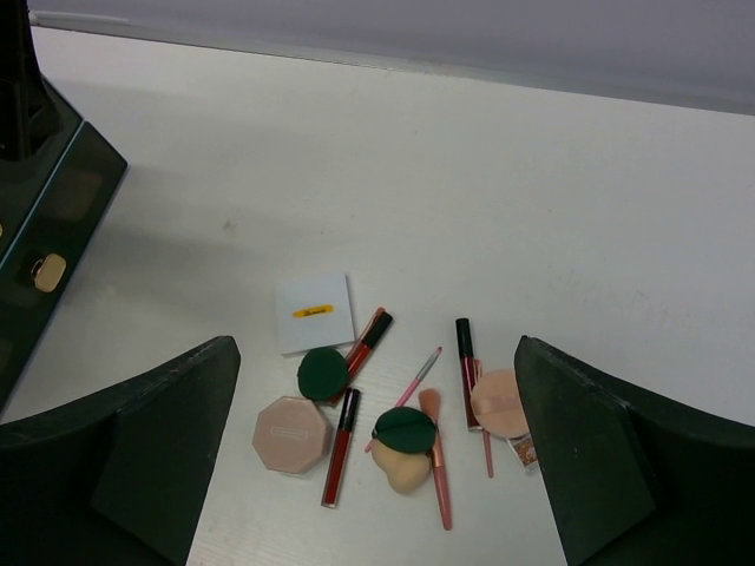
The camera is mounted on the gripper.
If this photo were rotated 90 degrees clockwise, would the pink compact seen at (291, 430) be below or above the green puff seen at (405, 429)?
Above.
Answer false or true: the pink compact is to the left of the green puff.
True.
